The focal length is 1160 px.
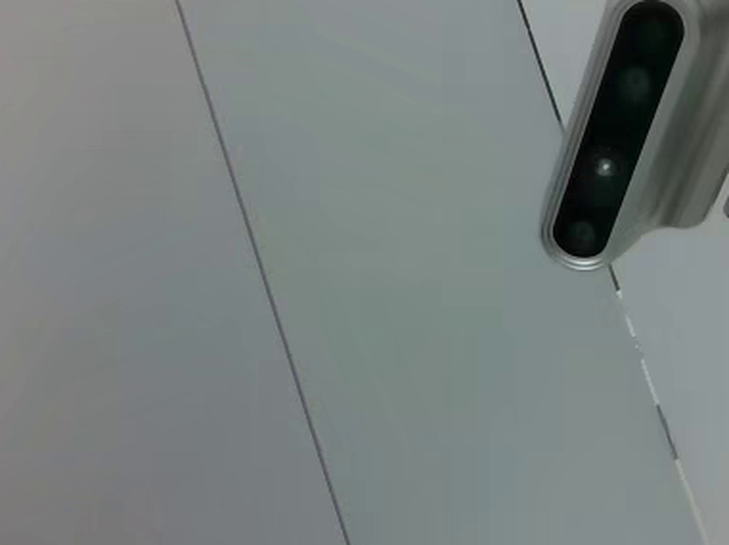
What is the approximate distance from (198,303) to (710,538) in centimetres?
54.1

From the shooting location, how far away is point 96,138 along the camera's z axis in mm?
614

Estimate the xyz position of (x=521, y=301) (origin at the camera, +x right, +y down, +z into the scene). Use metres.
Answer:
(0.116, 0.021, 0.868)

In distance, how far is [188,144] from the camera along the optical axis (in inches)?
26.01

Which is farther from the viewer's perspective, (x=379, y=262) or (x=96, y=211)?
(x=379, y=262)

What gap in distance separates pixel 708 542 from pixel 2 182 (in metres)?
0.668

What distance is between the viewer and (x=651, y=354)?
38.60 inches

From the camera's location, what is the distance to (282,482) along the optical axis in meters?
0.648

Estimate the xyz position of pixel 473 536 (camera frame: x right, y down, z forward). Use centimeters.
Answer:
(7.1, 17.2, 75.8)

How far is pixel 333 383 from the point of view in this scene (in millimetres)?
699

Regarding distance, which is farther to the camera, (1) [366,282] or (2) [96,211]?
(1) [366,282]

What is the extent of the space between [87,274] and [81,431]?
0.081 meters

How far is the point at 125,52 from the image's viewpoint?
0.643 meters

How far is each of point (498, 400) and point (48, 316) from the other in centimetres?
35.8

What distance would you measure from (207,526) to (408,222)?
275 mm

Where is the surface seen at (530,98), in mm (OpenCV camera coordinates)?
(131, -138, 938)

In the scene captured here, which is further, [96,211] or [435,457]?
[435,457]

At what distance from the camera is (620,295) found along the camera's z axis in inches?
38.45

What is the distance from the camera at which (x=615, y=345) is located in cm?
95.1

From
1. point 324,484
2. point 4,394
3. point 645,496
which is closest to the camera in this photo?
point 4,394

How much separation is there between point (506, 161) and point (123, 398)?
0.412m

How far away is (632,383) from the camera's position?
956 millimetres

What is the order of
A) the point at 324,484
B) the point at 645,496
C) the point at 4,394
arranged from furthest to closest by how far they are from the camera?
the point at 645,496 > the point at 324,484 > the point at 4,394
